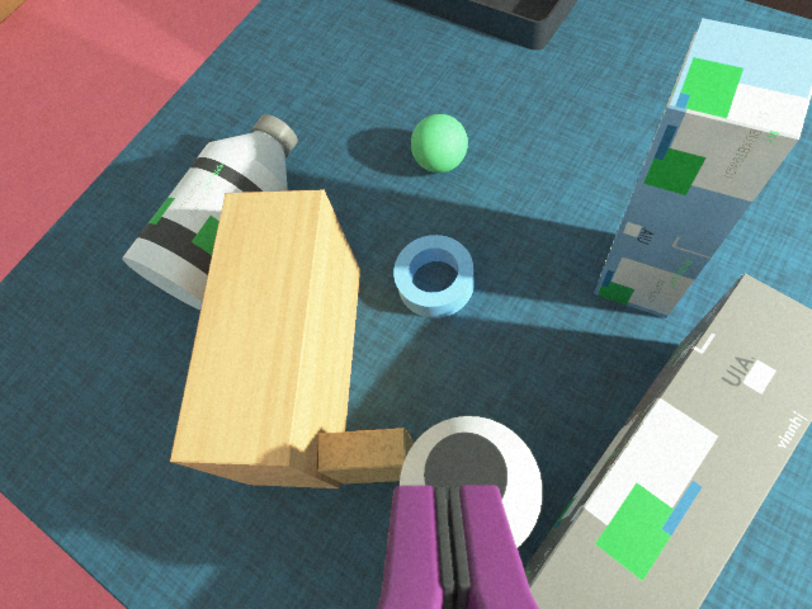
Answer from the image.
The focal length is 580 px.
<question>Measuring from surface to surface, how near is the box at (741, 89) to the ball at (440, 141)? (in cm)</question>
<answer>11.4</answer>
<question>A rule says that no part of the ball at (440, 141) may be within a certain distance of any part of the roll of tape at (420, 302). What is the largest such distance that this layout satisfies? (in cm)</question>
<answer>5.3</answer>
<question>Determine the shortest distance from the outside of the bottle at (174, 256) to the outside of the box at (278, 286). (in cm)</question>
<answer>1.2</answer>
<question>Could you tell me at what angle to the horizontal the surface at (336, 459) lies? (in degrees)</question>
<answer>0</answer>
